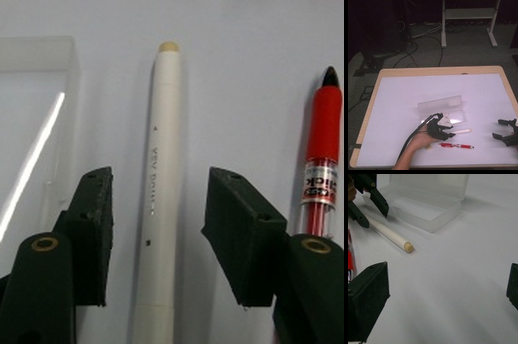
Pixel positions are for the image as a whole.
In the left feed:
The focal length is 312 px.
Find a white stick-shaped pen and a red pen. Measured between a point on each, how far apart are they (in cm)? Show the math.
White stick-shaped pen: at (159, 165), depth ≈ 12.5 cm
Red pen: at (323, 143), depth ≈ 12.4 cm
Offset in the image plane ≈ 6.6 cm
Depth offset = 12.5 − 12.4 = 0.1 cm
Straight-line distance = √(offset in the image plane² + depth offset²) = √(6.6² + 0.1²) = 6.6 cm
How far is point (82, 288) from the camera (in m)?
0.077
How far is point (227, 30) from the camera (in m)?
0.169
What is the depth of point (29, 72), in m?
0.161
